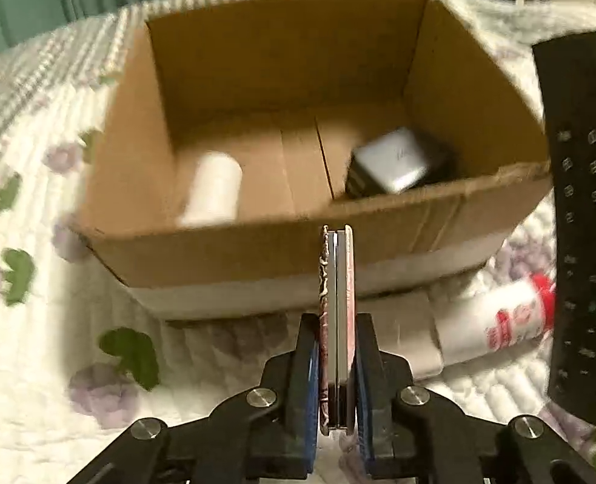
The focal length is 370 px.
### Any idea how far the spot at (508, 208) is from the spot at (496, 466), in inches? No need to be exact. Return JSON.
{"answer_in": 5}

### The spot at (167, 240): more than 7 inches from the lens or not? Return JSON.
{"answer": false}

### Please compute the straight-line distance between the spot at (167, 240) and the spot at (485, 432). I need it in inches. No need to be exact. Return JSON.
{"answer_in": 5}

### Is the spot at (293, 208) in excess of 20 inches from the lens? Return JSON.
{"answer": false}

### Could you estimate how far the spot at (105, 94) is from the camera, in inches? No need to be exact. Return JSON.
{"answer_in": 14}

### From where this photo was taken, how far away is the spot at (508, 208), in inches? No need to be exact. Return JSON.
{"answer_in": 6}

